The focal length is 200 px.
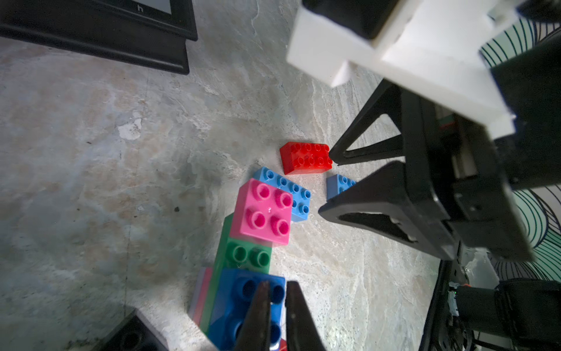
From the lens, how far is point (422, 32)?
0.074m

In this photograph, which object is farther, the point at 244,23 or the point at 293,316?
the point at 244,23

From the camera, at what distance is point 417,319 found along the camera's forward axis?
0.983 ft

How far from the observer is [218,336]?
9.0cm

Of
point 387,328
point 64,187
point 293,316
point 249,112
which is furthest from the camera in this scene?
point 387,328

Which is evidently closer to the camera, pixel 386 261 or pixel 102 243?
pixel 102 243

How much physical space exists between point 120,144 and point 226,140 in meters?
0.086

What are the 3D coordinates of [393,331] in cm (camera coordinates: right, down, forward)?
(15.6, 19.0, 26.2)

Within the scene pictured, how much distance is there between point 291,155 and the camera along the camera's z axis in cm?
22.0

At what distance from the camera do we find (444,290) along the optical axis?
1.149ft

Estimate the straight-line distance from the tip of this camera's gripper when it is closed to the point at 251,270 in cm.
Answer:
1.8

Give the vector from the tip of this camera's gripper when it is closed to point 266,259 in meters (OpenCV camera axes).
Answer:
(-0.006, -0.009, 0.014)

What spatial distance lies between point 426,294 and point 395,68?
15.66 inches

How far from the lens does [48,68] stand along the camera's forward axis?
0.140 meters

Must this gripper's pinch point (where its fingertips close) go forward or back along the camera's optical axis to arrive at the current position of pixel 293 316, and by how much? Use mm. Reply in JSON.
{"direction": "back", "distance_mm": 24}

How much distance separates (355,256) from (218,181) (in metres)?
0.197

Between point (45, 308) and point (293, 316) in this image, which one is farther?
point (45, 308)

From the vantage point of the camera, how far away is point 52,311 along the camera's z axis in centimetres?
11.2

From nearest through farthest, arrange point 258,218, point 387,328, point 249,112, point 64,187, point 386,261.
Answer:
point 258,218
point 64,187
point 249,112
point 387,328
point 386,261

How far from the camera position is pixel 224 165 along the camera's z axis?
192mm

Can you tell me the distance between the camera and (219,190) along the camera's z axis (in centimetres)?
18.3

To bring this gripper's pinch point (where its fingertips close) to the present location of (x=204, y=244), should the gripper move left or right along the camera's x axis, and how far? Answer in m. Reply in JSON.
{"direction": "left", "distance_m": 0.061}

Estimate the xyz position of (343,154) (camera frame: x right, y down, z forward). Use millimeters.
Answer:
(61, -21, 179)

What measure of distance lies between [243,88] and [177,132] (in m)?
0.095

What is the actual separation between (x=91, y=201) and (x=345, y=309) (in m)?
0.259

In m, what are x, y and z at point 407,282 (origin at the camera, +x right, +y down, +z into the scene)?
(0.207, 0.153, 0.310)
